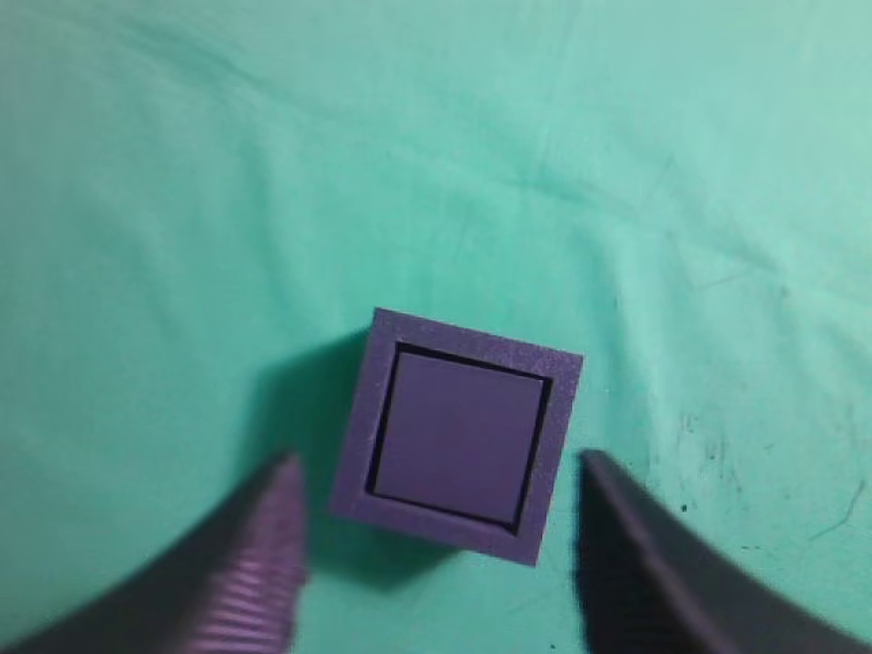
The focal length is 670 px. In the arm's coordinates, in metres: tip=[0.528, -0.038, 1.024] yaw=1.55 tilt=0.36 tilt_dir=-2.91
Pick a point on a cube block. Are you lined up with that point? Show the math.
Cube block: pixel (458, 433)
Going straight down, the gripper lands at: (457, 344)
Error right in the picture ~ 0.000 m
Error up in the picture ~ -0.033 m
Picture right, in the arm's axes = (cos(yaw), sin(yaw)) = (cos(1.55), sin(1.55)) = (0.021, 1.000)
Picture up, in the arm's axes = (-sin(yaw), cos(yaw)) = (-1.000, 0.021)
Move = error right * picture right + error up * picture up = 0.000 * (0.021, 1.000) + (-0.033) * (-1.000, 0.021) = (0.033, -0.001) m
New position = tip + move = (0.528, -0.038) + (0.033, -0.001) = (0.561, -0.039) m
Length of the move = sqrt(0.033**2 + (-0.001)**2) = 0.033 m
Lined up (within 0.02 m)? 0.033 >= 0.02, so no
